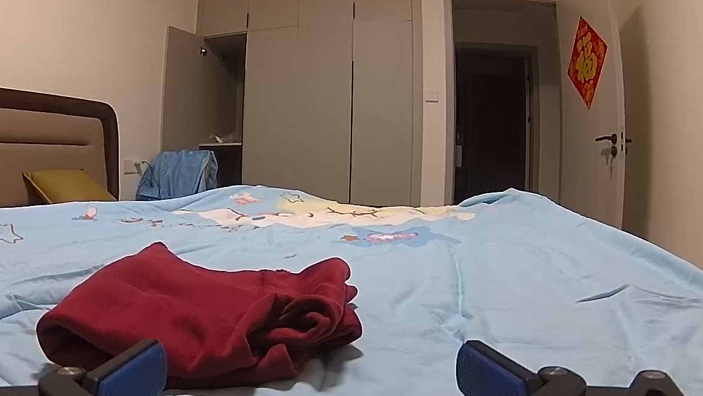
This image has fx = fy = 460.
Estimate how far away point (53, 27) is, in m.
2.018
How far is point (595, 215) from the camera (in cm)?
218.2
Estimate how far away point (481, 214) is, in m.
1.382
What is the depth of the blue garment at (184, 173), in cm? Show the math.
Real size ~ 51.8 cm
Opposite edges: (141, 177), (217, 171)
Size in the image = sqrt((217 - 141)**2 + (177 - 171)**2) = 76 px
Depth = focal length * real size / size in the image = 460 * 51.8 / 76 = 313.5 cm
